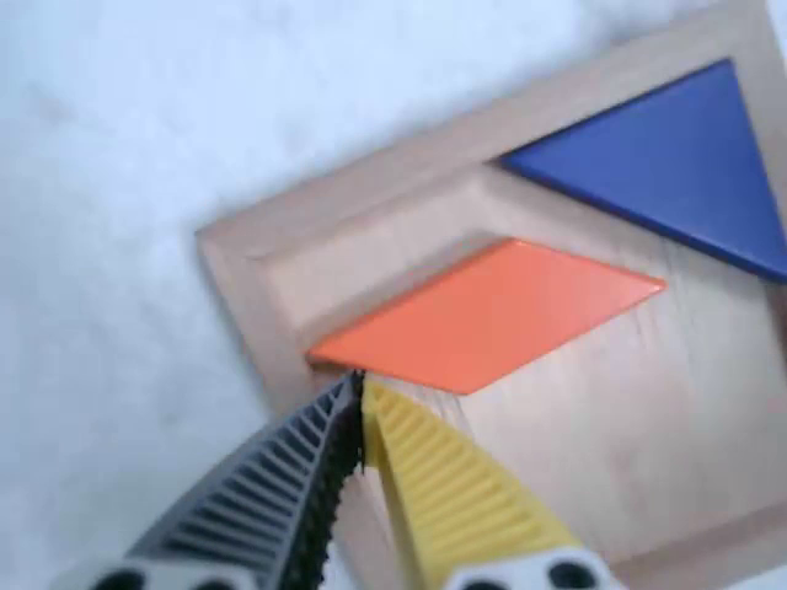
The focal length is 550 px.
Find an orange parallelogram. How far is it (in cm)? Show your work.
Location: (492, 312)
Edges: (457, 263), (514, 370)
Size in pixels = √((514 − 457)² + (370 − 263)²) = 121 px
Real size ≈ 2.6 cm
Depth = focal length × real size / size in pixels = 550 × 2.6 / 121 = 11.8 cm
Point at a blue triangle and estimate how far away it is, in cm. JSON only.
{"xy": [659, 161], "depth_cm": 11.5}
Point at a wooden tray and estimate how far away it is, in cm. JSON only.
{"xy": [355, 208], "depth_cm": 11.5}
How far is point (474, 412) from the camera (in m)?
0.130
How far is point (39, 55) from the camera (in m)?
0.116
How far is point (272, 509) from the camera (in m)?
0.087
